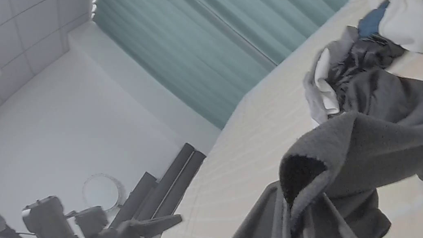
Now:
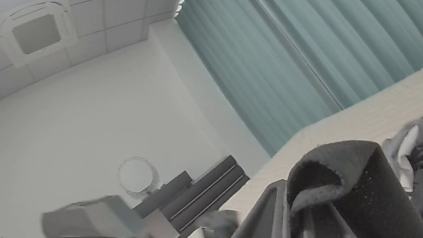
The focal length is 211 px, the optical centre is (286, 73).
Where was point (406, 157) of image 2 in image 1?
[324, 80]
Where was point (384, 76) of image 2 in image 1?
[308, 24]
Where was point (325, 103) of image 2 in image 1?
[260, 65]
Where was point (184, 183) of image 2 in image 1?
[150, 185]
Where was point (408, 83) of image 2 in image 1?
[329, 23]
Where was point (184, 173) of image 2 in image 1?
[147, 175]
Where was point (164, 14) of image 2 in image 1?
[81, 18]
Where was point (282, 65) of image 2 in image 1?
[209, 38]
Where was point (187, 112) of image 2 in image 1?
[131, 114]
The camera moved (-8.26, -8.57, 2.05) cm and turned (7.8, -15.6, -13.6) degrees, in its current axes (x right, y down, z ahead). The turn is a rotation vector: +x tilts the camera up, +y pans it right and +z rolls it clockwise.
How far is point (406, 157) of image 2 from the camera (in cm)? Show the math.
Same point in image 1: (324, 80)
Lens distortion: too large to triangulate
Depth: about 47.9 cm
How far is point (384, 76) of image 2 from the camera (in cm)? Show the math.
Same point in image 1: (308, 24)
Lens distortion: too large to triangulate
Depth: about 170.9 cm
